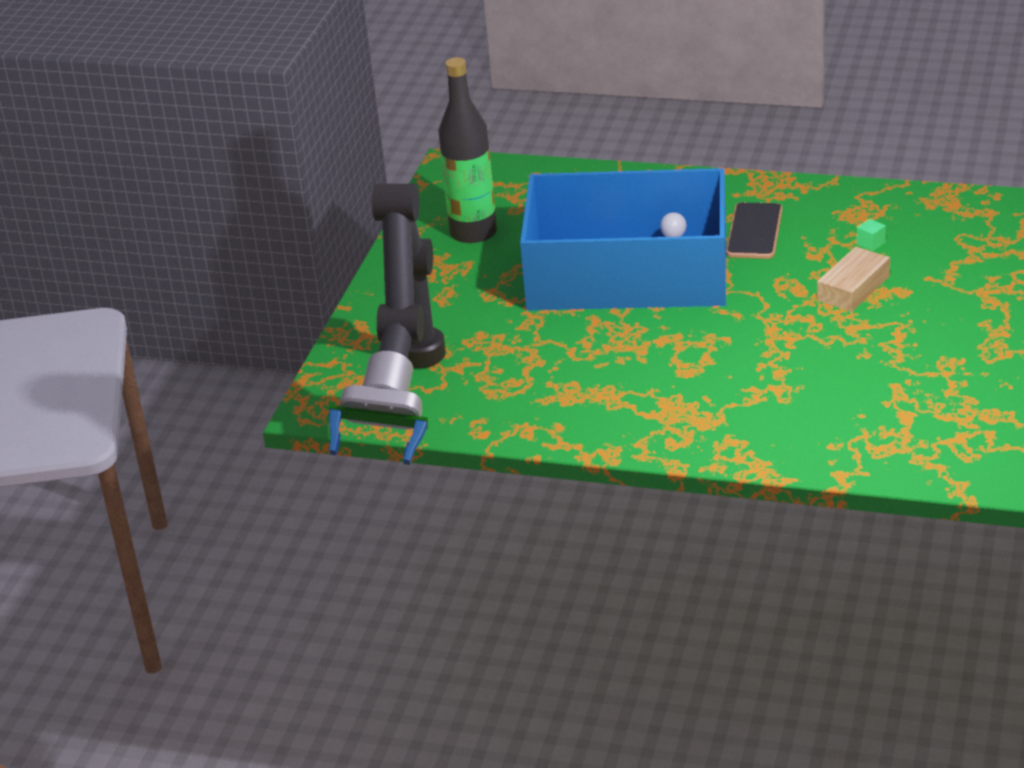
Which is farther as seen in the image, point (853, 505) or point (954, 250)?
point (954, 250)

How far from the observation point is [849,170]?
4769 millimetres

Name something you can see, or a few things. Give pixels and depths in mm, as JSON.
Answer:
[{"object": "block", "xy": [853, 279], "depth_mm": 3237}, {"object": "cube", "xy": [871, 235], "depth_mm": 3344}]

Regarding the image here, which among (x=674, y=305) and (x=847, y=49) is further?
(x=847, y=49)

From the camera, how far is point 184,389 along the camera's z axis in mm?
4295

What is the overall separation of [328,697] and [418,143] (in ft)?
5.937

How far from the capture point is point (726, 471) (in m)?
2.948

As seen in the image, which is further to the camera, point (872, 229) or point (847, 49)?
point (847, 49)

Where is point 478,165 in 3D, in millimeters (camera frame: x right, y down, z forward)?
(-52, -339, 3394)

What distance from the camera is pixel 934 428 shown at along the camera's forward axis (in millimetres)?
2988

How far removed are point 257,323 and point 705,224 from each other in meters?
1.167

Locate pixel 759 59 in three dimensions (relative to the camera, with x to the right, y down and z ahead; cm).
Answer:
(56.2, -73.7, 496.8)

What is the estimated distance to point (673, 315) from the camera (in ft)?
10.695

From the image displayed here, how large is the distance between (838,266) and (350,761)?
3.543 feet

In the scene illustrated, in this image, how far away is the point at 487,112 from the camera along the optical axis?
5.113 meters

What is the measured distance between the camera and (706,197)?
133.31 inches

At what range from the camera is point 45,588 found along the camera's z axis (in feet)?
12.585

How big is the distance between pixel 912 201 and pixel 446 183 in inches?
29.07
